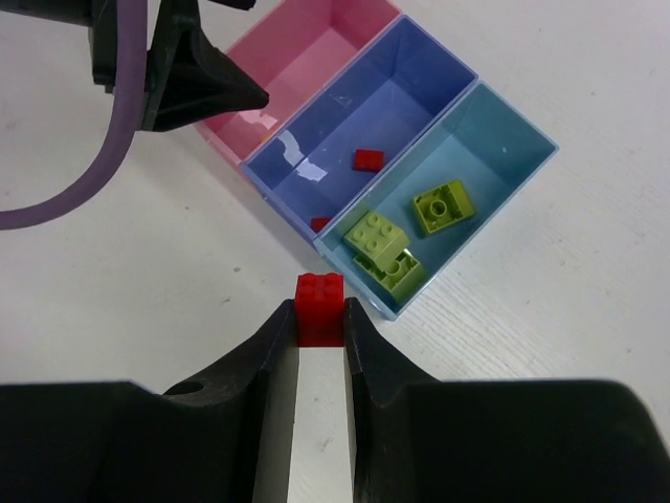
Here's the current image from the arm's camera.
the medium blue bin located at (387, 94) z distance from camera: 362 mm
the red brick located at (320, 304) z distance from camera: 133 mm
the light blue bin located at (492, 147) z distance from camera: 333 mm
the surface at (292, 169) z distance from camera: 353 mm
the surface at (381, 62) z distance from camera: 327 mm
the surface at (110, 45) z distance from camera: 189 mm
